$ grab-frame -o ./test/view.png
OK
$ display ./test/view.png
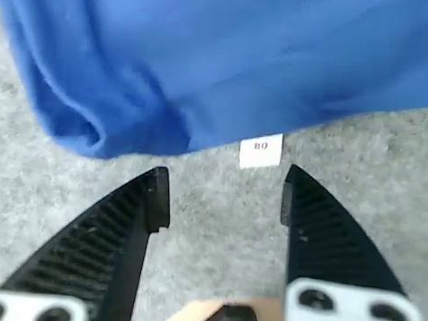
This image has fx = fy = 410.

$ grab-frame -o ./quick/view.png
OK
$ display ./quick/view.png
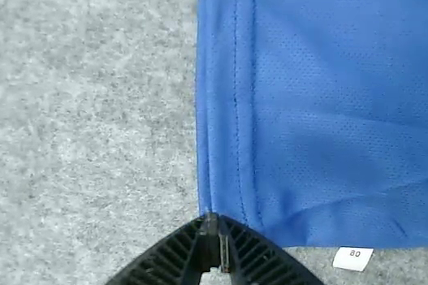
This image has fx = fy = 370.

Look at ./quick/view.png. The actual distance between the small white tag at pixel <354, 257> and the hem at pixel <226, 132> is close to 8.1cm.
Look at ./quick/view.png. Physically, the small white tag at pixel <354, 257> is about 1.5cm in length.
